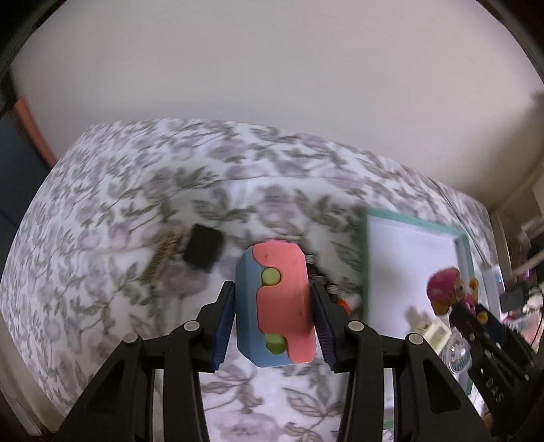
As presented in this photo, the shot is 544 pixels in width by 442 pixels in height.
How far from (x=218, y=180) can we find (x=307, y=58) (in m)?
0.265

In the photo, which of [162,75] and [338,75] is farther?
[162,75]

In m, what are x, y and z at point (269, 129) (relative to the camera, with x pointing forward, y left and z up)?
(0.378, 0.004, 0.205)

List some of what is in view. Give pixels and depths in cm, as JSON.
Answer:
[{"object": "pink-and-blue block", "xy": [277, 303], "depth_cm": 10.2}, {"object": "bed", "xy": [112, 204], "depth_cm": 29.0}]

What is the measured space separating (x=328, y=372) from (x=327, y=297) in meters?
0.168

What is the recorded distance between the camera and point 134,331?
0.665 ft

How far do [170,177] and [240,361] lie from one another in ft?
0.976

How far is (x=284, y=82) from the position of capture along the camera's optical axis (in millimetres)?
310

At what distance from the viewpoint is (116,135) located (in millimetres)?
391

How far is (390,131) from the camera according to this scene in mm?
328

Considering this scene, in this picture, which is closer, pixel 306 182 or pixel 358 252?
pixel 358 252

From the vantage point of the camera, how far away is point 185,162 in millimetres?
334

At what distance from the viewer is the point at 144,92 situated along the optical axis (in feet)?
1.186

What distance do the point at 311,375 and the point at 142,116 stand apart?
2.167 feet

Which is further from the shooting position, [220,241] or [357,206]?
[357,206]

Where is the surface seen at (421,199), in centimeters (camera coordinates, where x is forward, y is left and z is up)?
(31.8, -28.5, 6.5)

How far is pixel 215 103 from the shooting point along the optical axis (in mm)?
377

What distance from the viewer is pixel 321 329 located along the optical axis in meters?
0.087
